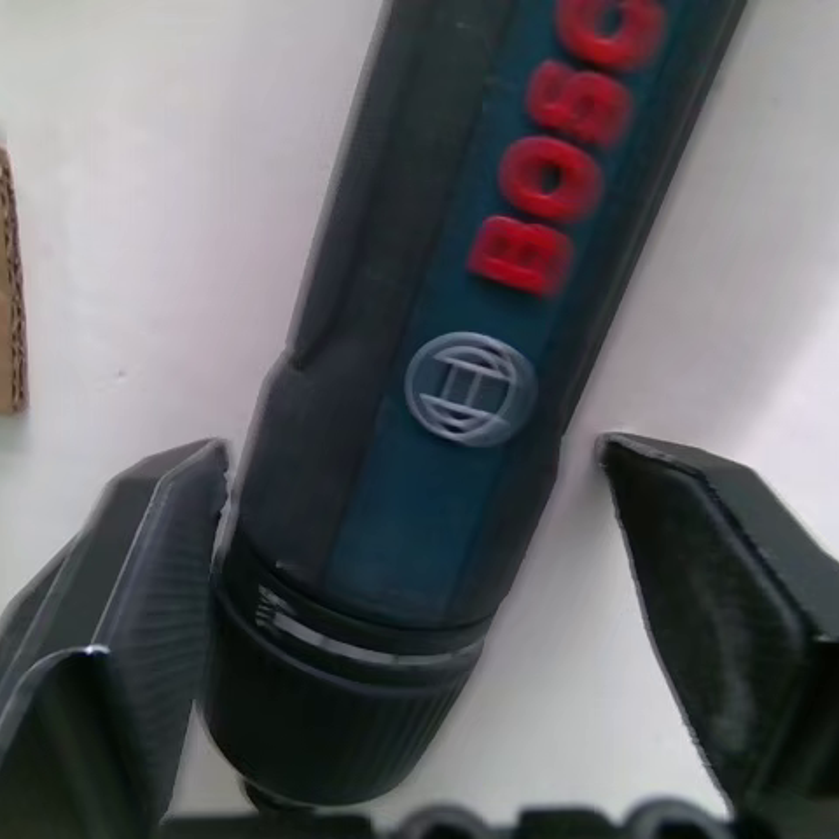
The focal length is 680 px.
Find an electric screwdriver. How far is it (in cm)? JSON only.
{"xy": [520, 126], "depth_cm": 6.9}
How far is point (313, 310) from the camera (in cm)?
8.4
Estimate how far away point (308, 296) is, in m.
0.085
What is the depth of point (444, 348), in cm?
7.7
